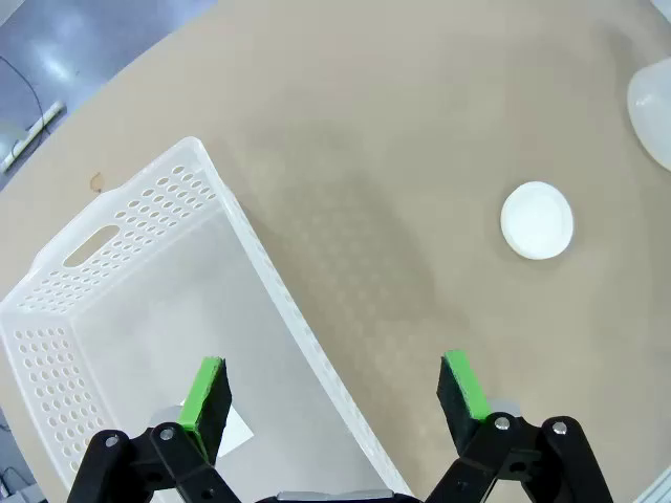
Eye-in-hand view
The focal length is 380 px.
Q: Length of the straight line joining the cap seen at <537, 220> and point <389, 463>? Answer in centimetres. Answer in JSON.
A: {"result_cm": 19.4}
Q: How far does the cap seen at <537, 220> lie from the point of view of this shot? Answer in centimetres. Answer in JSON.
A: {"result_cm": 23.7}
Q: Checking: how far is point <576, 130> from my camera right now? Answer in centimetres. Answer in JSON.
A: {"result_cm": 24.8}
Q: How far does point <98, 115> lie from the point of view of this shot? Answer in centimetres. Answer in JSON.
A: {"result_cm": 29.5}
Q: Please determine how far apart point <609, 189> and point <196, 48> are. Answer in centimetres. Answer in JSON.
A: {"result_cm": 37.0}
